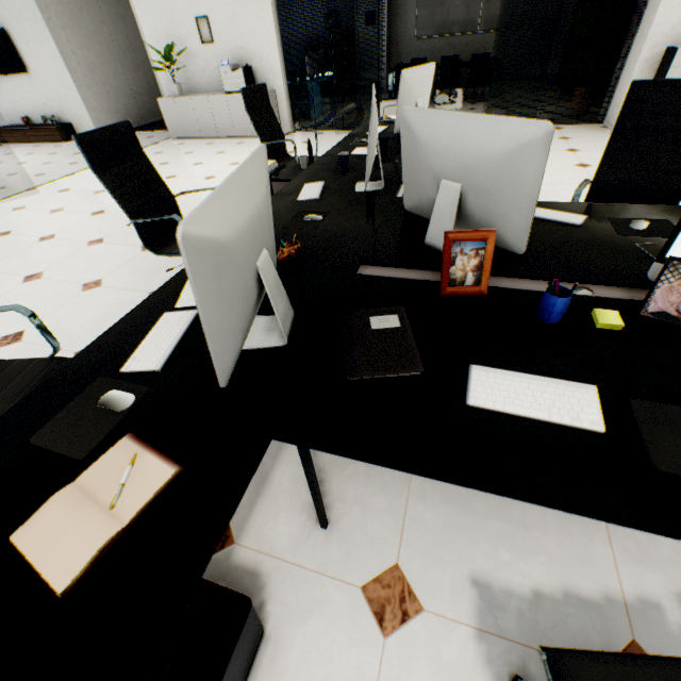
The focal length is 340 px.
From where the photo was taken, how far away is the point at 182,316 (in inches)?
49.6

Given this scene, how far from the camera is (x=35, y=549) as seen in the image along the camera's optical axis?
69 cm

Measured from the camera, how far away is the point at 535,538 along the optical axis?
1.31m

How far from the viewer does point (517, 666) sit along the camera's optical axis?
1.05 metres

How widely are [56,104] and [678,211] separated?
12.5m

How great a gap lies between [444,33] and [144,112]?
30.1 ft

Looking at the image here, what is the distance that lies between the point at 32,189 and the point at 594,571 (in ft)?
26.8

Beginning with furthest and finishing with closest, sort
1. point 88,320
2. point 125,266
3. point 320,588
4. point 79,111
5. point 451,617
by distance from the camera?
point 79,111 > point 125,266 > point 88,320 > point 320,588 > point 451,617

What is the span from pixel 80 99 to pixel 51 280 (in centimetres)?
835

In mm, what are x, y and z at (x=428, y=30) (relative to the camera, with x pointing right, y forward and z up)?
(2626, 10188, 9280)

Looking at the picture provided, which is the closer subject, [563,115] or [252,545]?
[252,545]

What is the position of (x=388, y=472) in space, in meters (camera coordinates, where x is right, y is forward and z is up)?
(0.22, 1.55, -0.60)

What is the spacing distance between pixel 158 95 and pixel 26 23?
3158 mm

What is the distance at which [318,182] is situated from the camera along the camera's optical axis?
2.32 meters

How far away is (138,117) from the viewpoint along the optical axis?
9883 mm

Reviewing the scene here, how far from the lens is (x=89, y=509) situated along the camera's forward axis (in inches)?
29.2

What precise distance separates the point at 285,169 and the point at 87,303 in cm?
203

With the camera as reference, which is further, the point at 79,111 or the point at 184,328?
the point at 79,111

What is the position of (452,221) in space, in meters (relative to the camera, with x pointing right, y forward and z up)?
(0.45, 1.37, 0.48)

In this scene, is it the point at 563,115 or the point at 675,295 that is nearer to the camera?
the point at 675,295

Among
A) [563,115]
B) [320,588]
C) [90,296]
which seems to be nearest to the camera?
[320,588]

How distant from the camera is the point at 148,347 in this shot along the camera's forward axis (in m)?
1.15

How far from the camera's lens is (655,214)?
162 centimetres
